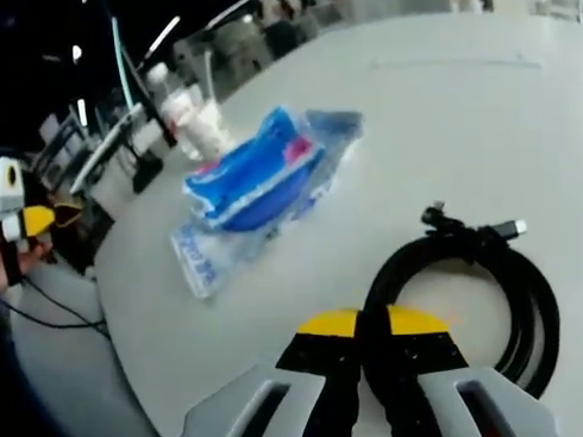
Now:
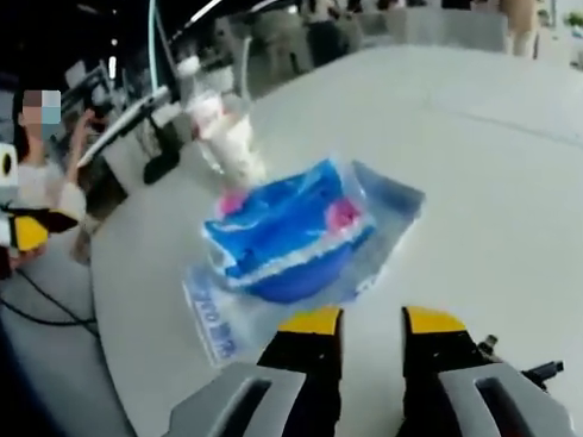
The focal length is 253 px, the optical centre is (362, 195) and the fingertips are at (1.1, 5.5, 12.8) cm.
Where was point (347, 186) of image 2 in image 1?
[300, 127]
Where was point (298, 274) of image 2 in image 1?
[264, 201]
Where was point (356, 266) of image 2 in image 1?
[312, 182]
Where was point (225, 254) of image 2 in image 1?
[204, 202]
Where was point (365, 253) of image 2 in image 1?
[319, 170]
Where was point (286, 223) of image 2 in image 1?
[251, 165]
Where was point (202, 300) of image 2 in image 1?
[188, 246]
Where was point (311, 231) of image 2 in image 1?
[272, 167]
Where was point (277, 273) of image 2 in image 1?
[247, 204]
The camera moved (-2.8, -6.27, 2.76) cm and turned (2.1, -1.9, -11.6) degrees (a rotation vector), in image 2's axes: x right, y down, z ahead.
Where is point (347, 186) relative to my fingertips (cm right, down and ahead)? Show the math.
In image 1: (300, 127)
Lens distortion: small
With the camera's turn undone = (300, 127) rotated by (-2.1, 1.9, 11.6) degrees = (323, 127)
Disparity in y = 127 - 186 = -59 px
Pixels from centre = 127 - 195 = -68 px
Depth = (focal length * move down - pixels from centre * move ahead) / disparity = (253 * (-6.27) - (-68) * 2.76) / (-59) = (-1586.31 - (-187.68)) / (-59) = -1398.63 / (-59) = 23.7 cm
Right of the camera = (x - centre x) * depth / focal length = (347 - 362) * 23.7 / 253 = -1.4 cm
Down from the camera = (y - centre y) * depth / focal length = (186 - 195) * 23.7 / 253 = -0.8 cm
Offset = (right, down, depth) - fingertips = (-1.4, -0.8, 23.7) - (1.1, 5.5, 12.8) = (-2.5, -6.3, 10.9) cm
Between the fingers? no
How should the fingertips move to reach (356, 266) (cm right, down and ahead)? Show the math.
In image 1: (312, 182)
Lens distortion: small
With the camera's turn undone = (312, 182) rotated by (-2.1, 1.9, 11.6) degrees = (323, 182)
Disparity in y = 182 - 266 = -84 px
Pixels from centre = 182 - 195 = -13 px
Depth = (focal length * move down - pixels from centre * move ahead) / disparity = (253 * (-6.27) - (-13) * 2.76) / (-84) = (-1586.31 - (-35.88)) / (-84) = -1550.43 / (-84) = 18.5 cm
Right of the camera = (x - centre x) * depth / focal length = (356 - 362) * 18.5 / 253 = -0.4 cm
Down from the camera = (y - centre y) * depth / focal length = (266 - 195) * 18.5 / 253 = 5.2 cm
Offset = (right, down, depth) - fingertips = (-0.4, 5.2, 18.5) - (1.1, 5.5, 12.8) = (-1.5, -0.3, 5.7) cm
Between the fingers? no
